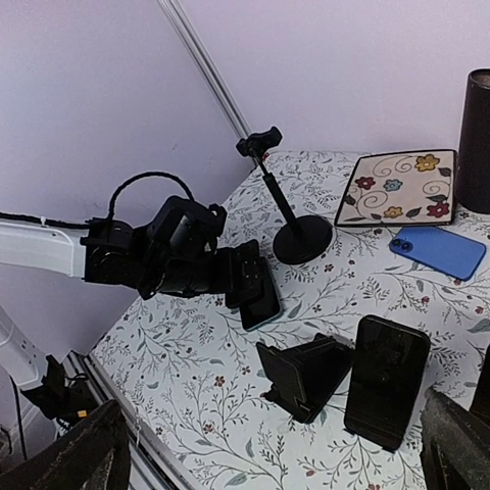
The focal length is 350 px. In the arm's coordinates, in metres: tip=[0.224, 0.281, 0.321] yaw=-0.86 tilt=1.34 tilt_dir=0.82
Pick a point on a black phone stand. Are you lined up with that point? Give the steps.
Black phone stand: pixel (301, 372)
Where the gripper would land if lowered straight down: below the image
Offset right in the image ≈ -0.068 m
Offset up in the image ≈ 0.139 m
Image right, in the arm's axes = (cos(yaw), sin(yaw)) = (cos(-0.86), sin(-0.86)) = (0.652, -0.758)
Image up, in the arm's axes = (-sin(yaw), cos(yaw)) = (0.758, 0.652)
Move = offset right × image right + offset up × image up = -0.068 × (0.652, -0.758) + 0.139 × (0.758, 0.652) = (0.061, 0.142) m
New position = tip + move = (0.224, 0.281) + (0.061, 0.142) = (0.285, 0.423) m
Length of the move = √(0.061² + 0.142²) = 0.155 m
Lined up (within 0.02 m)? 0.155 ≥ 0.02, so no
